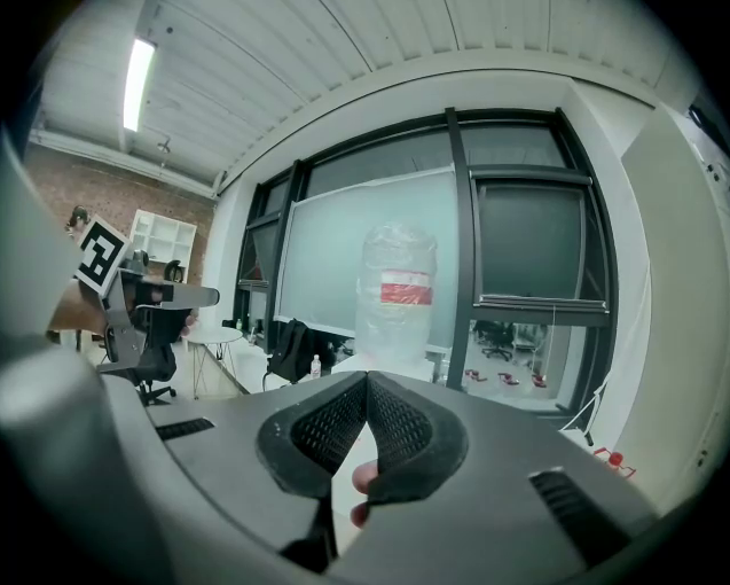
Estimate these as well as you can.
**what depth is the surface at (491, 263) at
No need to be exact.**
0.83 m

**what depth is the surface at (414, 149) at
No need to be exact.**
1.16 m

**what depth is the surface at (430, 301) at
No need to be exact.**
0.52 m

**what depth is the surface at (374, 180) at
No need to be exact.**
1.25 m

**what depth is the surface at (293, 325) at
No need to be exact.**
1.35 m

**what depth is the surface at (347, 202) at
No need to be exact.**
1.35 m

